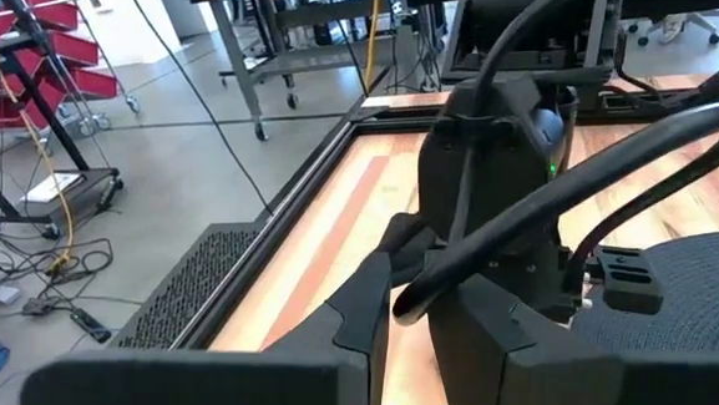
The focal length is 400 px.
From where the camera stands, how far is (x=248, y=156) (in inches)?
105.28

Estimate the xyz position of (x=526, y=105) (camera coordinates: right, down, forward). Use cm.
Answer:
(7.3, -4.3, 17.4)

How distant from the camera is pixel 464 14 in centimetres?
22.2

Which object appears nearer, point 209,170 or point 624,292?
point 624,292

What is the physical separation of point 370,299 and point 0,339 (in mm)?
2277

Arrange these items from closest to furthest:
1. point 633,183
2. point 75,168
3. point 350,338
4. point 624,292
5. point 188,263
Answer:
1. point 350,338
2. point 624,292
3. point 633,183
4. point 188,263
5. point 75,168

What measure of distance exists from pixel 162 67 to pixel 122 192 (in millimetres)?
3011

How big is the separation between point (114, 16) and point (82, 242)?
3.760m

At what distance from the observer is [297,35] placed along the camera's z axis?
3.370 m

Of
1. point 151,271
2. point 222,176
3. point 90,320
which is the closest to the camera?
point 90,320

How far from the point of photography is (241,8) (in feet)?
11.551

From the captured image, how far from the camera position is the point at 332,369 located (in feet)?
0.112

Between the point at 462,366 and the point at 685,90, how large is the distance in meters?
0.705

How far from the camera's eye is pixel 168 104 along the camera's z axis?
3946 millimetres

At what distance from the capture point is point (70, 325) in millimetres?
1677

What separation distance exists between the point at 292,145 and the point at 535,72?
2563mm

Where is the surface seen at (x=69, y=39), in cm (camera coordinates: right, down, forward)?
(-241.6, -135.9, 339.9)

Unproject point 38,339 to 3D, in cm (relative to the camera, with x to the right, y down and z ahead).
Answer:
(-129.5, 55.3, 165.1)

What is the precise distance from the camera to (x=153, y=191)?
2.537 metres

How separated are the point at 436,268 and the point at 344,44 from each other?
3.270 m

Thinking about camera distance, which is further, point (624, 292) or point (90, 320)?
point (90, 320)

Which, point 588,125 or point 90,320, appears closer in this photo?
point 588,125

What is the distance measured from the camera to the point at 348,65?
2.709 m
